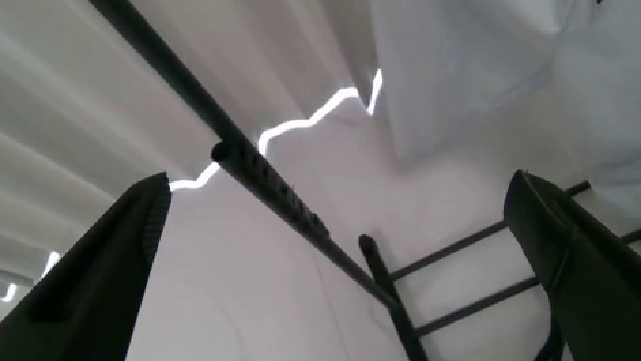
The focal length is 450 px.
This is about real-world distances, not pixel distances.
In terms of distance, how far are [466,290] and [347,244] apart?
1.040ft

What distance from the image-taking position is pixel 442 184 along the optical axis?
1.161 meters

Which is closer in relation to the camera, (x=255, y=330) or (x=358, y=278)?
(x=358, y=278)

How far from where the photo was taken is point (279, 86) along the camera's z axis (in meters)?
1.267

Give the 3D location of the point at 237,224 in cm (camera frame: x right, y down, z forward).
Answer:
(-24.9, 13.2, 132.1)

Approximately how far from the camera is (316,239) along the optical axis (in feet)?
2.021

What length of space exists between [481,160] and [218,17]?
740 millimetres

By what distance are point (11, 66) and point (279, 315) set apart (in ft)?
2.811

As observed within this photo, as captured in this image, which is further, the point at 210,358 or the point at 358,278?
the point at 210,358

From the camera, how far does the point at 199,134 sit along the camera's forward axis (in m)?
1.276

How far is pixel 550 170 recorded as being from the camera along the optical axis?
3.522 feet

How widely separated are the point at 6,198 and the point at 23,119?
0.298 m

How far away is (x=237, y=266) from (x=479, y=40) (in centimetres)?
92.0

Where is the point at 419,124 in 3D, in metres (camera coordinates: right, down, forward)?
(0.171, -0.095, 0.778)

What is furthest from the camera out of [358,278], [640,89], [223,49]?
[223,49]

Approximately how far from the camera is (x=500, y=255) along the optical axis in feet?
3.360

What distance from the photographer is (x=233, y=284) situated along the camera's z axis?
1.234 meters

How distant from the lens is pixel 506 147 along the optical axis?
114.3 centimetres

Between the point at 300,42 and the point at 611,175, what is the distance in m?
0.779

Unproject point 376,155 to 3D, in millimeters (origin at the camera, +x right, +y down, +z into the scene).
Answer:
(157, -67, 1268)

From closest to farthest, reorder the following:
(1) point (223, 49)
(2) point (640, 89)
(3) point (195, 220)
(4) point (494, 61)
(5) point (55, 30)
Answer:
1. (2) point (640, 89)
2. (4) point (494, 61)
3. (5) point (55, 30)
4. (1) point (223, 49)
5. (3) point (195, 220)

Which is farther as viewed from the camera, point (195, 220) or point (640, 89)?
point (195, 220)

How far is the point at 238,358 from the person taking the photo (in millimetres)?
1129
